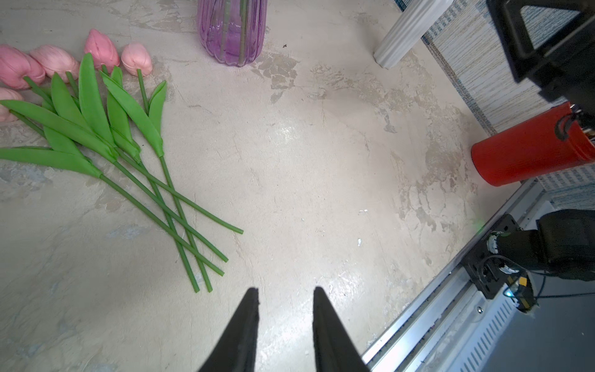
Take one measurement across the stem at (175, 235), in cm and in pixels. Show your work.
Real span ≈ 17.6 cm
Edge pixels: (101, 175), (223, 274)
Span in pixels = √((223 − 101)² + (274 − 175)²) = 157 px
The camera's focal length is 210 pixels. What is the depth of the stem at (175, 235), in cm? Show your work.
Distance = focal length × real span / span in pixels = 210 × 17.6 / 157 = 23.5 cm
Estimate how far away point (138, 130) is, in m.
0.272
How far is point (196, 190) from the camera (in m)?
0.271
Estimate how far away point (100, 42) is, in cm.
26.0
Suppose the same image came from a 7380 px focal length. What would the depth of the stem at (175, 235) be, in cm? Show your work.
Distance = focal length × real span / span in pixels = 7380 × 17.6 / 157 = 827.3 cm
